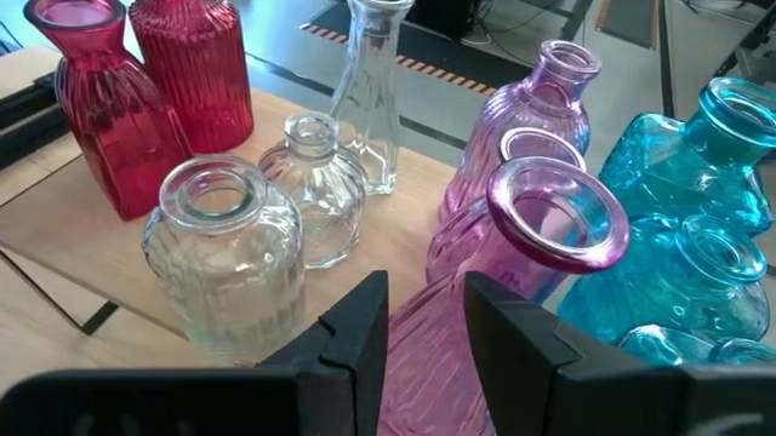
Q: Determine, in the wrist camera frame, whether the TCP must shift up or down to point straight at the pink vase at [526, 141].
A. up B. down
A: A. up
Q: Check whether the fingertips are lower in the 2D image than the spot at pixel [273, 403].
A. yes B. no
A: B. no
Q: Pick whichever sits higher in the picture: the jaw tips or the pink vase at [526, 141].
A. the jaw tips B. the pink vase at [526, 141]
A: B. the pink vase at [526, 141]
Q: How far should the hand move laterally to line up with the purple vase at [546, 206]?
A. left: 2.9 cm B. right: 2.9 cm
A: B. right: 2.9 cm
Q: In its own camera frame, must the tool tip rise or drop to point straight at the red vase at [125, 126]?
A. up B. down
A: A. up
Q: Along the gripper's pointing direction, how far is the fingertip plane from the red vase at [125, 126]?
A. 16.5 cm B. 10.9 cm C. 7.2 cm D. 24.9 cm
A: B. 10.9 cm
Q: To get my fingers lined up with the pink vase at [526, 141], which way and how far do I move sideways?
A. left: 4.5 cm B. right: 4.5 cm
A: B. right: 4.5 cm
